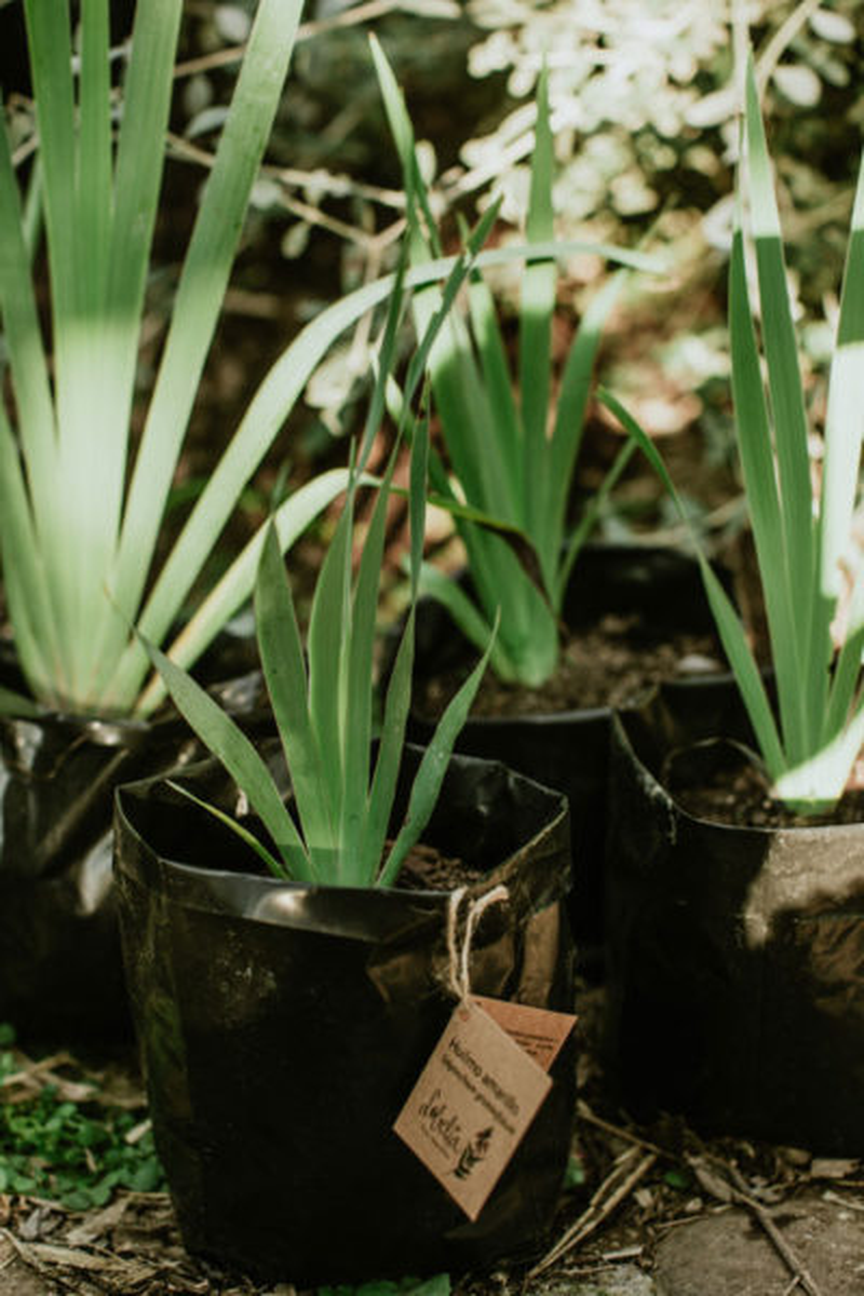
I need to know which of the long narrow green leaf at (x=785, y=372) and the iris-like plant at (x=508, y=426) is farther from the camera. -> the iris-like plant
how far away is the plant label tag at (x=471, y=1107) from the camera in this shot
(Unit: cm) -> 65.7 centimetres
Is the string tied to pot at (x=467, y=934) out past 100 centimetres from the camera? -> no
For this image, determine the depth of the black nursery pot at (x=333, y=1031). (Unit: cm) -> 66.5 centimetres
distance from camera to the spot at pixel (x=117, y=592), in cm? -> 83.1 centimetres
